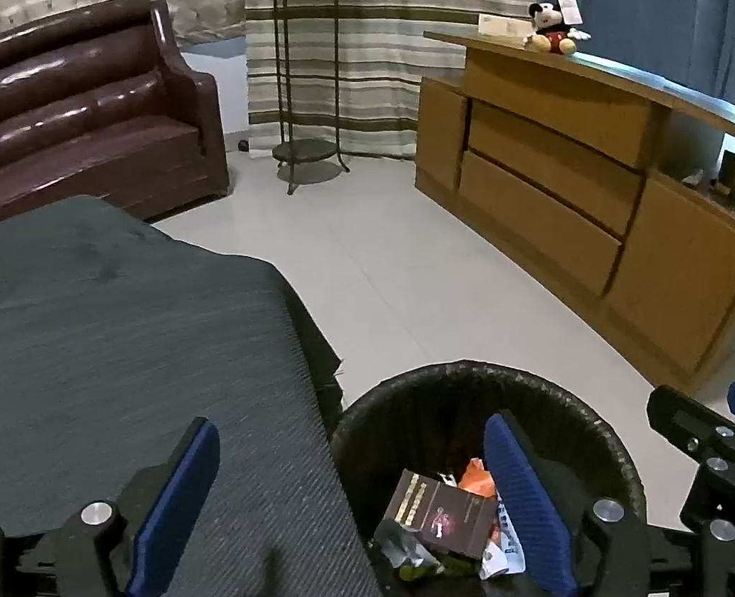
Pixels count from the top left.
Question: How much is the distance from the spot at (x=245, y=103) to the wooden cabinet at (x=594, y=190)?
Answer: Best guess: 177.1 centimeters.

Question: which is nearer, the brown leather sofa at (x=23, y=118) or the dark brown carton at (x=445, y=517)
Answer: The dark brown carton is nearer the lens.

Question: How far is the black liner at (x=617, y=445) to the spot at (x=195, y=273)?
Answer: approx 34.3 centimeters

Question: 90 centimeters — is the spot at (x=494, y=152) closer than that to the camera? Return a boolean.
Answer: False

Question: Estimate how far from the lens the wooden cabinet at (x=594, y=190) is.
Answer: Roughly 96.2 centimeters from the viewpoint.

Question: how much farther is the black liner at (x=617, y=445) compared to the grey-covered table at (x=23, y=369)
Answer: About 8.6 centimeters.

Question: how far away is the Mickey Mouse toy at (x=554, y=21) from the camera in this shot
Answer: That's 103.0 centimeters.

